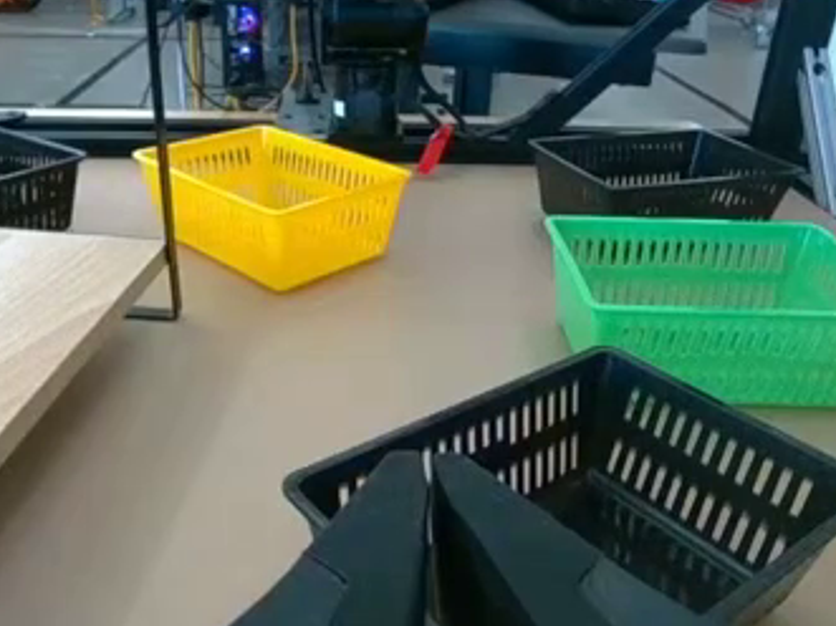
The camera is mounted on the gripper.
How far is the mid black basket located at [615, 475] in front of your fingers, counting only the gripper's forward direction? It's 21.6 cm.
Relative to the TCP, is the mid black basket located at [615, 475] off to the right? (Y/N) Y
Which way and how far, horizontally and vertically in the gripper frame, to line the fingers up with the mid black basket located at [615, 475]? Move 10.1 cm right and 11.8 cm down.
